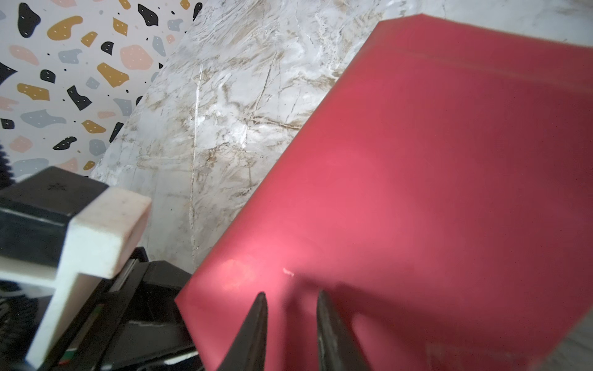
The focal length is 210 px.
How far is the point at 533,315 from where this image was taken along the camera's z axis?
2.75 inches

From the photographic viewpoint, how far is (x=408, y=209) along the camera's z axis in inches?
3.71

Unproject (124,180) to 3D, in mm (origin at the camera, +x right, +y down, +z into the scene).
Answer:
(-311, -5, 383)

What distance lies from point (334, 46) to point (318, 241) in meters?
0.236

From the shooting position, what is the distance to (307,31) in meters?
0.283

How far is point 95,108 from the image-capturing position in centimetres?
47.9

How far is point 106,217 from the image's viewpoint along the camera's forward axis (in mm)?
92

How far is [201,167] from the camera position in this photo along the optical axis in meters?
0.291

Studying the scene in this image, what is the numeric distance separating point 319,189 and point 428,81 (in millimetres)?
78

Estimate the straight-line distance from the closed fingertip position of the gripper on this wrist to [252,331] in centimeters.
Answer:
2.8

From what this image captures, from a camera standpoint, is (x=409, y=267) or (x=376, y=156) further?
(x=376, y=156)

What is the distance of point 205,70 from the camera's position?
37.8cm

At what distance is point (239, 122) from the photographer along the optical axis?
0.936 feet

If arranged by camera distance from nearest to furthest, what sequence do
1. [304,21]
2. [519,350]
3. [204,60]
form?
[519,350]
[304,21]
[204,60]

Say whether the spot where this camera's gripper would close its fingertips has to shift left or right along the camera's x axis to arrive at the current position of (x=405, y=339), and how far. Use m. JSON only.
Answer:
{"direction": "right", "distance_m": 0.045}

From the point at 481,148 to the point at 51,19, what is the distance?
67.4 cm

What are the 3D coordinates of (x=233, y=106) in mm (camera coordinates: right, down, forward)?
(-87, -105, 304)

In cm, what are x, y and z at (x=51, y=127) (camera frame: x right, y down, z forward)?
(-51.9, -11.3, 44.5)

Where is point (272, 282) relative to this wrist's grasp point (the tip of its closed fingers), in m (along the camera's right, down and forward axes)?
(-0.009, -0.002, 0.015)

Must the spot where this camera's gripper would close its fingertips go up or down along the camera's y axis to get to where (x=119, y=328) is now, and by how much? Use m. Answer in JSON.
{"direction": "down", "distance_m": 0.027}

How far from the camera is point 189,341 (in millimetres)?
125

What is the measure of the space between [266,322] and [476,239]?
8.9 cm

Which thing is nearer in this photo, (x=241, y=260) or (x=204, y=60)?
(x=241, y=260)

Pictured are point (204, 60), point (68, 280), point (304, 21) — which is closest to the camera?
point (68, 280)

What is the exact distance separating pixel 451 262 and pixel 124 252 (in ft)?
0.469

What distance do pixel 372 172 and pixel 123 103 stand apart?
635 millimetres

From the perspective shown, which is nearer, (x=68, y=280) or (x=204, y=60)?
(x=68, y=280)
